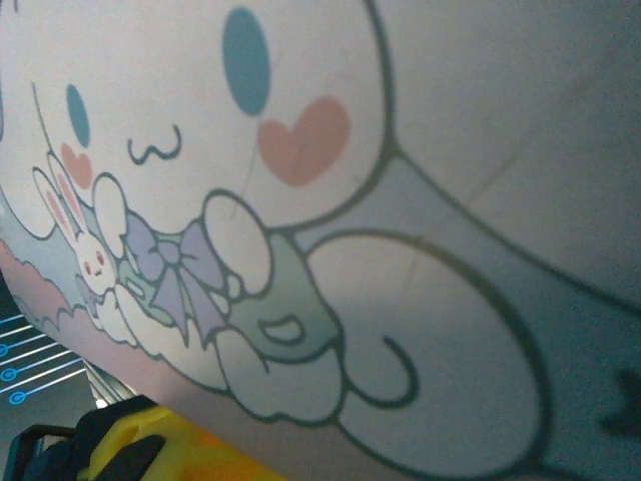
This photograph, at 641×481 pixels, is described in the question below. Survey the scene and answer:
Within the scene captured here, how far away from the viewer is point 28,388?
0.535 metres

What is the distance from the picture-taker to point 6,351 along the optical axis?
1.682 feet

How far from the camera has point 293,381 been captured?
64mm

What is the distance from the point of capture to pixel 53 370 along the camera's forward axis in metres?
0.555

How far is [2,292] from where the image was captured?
0.506 m

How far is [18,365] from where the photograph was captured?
524 mm

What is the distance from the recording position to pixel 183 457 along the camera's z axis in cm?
5.7

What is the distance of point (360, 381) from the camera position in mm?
56

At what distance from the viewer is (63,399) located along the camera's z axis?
570 millimetres
